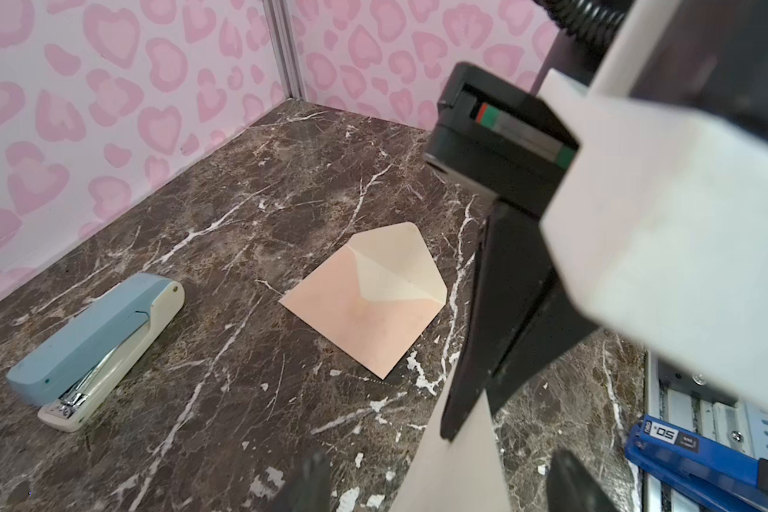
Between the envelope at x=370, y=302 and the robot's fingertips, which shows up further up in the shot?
the envelope at x=370, y=302
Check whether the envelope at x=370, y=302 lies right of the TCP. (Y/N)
N
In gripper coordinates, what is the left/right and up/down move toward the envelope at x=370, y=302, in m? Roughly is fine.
left by 0.07 metres, then down by 0.18 metres
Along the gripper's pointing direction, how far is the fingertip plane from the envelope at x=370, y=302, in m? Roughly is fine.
0.33 metres
